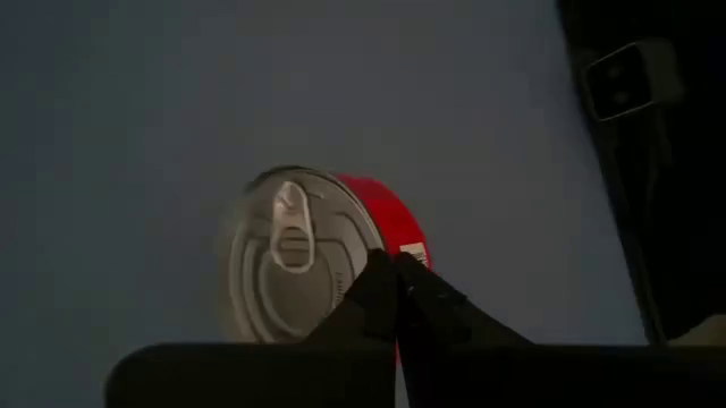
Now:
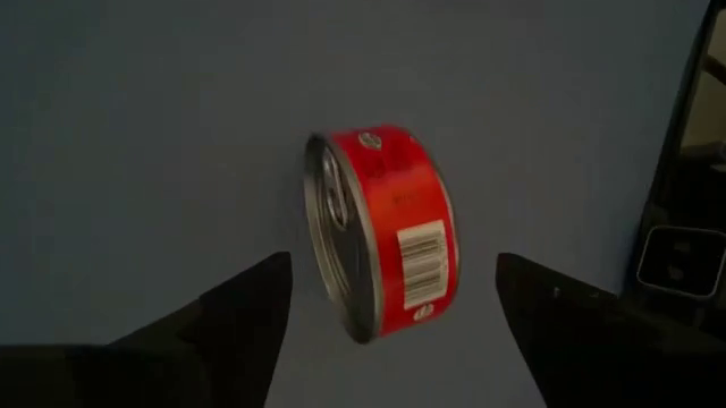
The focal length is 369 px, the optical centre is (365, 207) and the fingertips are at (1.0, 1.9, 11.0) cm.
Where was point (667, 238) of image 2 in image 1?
[601, 71]
